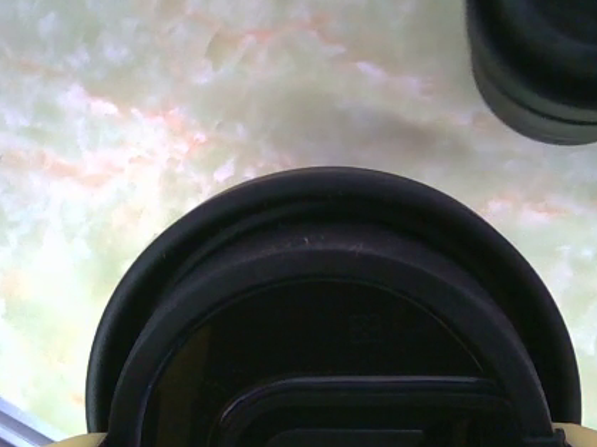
Find the depth of the round black lid located at 335,426.
Depth: 8.4 centimeters.
Compute the norm of the vector from the round black lid located at 335,426 to the spot at pixel 587,69.
The distance is about 12.9 centimeters.
So how far away from us is the spot at pixel 587,69 in this picture?
15.5 centimeters or so.
Is the spot at pixel 440,266 nearer than 20 centimeters to the camera or not? Return a boolean.
True
Is the spot at pixel 16,407 or the spot at pixel 321,343 the nearer one?
The spot at pixel 321,343 is in front.
Where along the depth axis is the spot at pixel 533,423, counting from the camera?
Looks like 7.7 centimeters.
